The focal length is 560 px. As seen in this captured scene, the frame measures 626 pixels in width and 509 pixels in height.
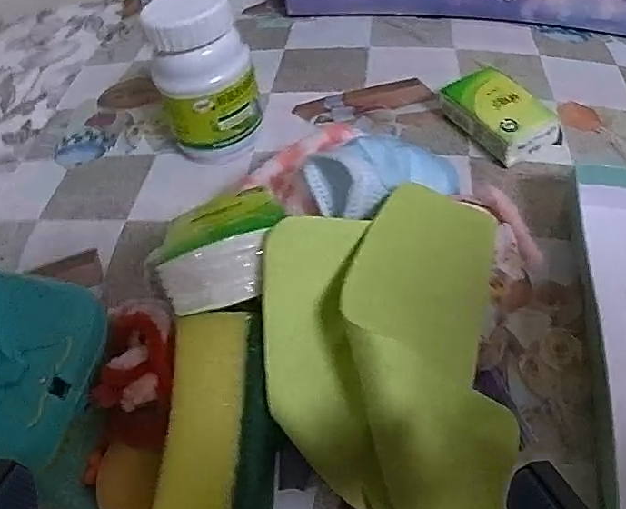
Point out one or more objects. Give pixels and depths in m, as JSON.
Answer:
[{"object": "cloth", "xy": [388, 354], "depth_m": 0.162}, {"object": "sponge", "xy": [202, 444], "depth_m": 0.161}, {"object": "bottle", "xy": [202, 81], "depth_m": 0.295}]

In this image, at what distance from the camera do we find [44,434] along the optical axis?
0.15 meters

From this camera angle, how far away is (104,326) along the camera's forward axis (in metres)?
0.18

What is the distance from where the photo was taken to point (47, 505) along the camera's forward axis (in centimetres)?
16.7

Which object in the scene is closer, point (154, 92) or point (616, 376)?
point (616, 376)

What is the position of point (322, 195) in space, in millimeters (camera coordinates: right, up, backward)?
(4, 22, -211)

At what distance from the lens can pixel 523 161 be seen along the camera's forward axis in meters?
0.32

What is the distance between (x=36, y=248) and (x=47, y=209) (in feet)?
0.11

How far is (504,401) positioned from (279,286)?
0.399 ft

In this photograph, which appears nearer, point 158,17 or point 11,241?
point 158,17

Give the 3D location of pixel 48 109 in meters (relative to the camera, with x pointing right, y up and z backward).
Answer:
(-0.218, 0.126, -0.420)

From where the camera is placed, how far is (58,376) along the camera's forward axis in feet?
0.53

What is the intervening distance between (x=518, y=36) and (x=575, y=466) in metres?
0.34

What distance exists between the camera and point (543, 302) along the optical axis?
10.21 inches

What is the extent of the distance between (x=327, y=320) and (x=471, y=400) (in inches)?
2.29

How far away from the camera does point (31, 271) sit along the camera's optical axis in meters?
0.31

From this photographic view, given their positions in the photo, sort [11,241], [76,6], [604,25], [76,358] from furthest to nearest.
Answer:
[76,6], [604,25], [11,241], [76,358]

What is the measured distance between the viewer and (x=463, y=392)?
7.13 inches
